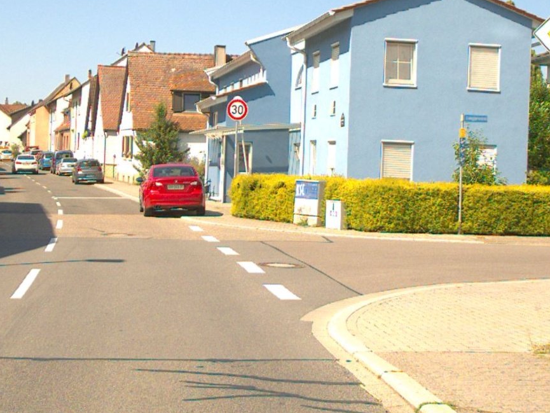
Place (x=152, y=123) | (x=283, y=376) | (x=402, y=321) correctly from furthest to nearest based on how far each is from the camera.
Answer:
(x=152, y=123)
(x=402, y=321)
(x=283, y=376)

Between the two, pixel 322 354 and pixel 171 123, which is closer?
pixel 322 354

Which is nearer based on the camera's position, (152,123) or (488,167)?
(488,167)

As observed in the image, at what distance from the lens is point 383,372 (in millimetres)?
7824

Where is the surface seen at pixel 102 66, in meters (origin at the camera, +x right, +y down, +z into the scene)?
(-13.03, -10.07, 76.65)

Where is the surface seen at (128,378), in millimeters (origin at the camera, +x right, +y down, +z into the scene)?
(-1059, 1190, 7457)

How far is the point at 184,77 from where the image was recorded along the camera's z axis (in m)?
62.2

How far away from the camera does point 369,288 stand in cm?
1376

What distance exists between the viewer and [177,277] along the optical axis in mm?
14095

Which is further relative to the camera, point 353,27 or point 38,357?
point 353,27

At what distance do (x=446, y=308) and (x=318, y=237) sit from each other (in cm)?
1148

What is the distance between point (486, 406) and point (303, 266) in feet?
31.2

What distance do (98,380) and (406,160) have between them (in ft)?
75.8

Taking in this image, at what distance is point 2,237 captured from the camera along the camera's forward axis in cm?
2051

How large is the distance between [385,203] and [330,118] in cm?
749

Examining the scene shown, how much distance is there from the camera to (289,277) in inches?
581

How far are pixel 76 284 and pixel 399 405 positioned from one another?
23.4ft

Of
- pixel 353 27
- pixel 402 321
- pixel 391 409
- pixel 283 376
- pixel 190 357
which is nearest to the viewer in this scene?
pixel 391 409

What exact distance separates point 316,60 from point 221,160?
855 centimetres

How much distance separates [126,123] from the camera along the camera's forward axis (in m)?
64.2

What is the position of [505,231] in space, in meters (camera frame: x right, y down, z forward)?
(5.45, 0.55, 24.75)

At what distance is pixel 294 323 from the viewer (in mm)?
10318

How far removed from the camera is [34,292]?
12121mm
